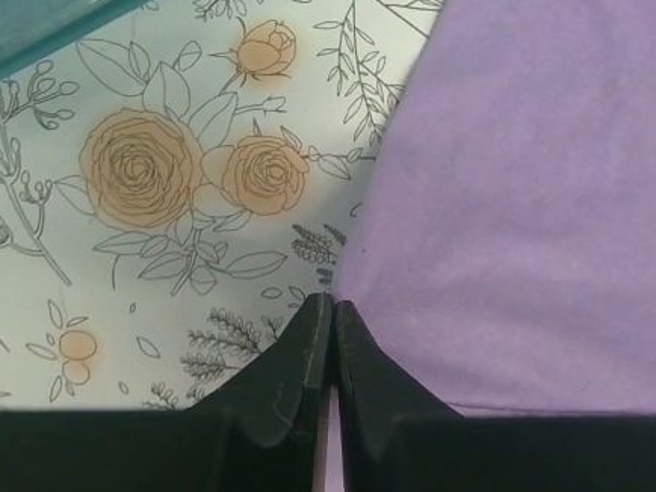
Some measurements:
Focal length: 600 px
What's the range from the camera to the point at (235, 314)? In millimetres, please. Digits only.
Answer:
204
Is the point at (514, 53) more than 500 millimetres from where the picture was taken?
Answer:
No
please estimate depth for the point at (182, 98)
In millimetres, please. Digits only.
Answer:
190
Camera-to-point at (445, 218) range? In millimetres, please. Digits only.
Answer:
195
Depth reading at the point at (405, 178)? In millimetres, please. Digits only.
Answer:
194
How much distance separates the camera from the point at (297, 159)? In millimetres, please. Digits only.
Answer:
194
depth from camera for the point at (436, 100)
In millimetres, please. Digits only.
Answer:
191
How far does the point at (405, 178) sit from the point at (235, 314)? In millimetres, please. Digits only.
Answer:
74
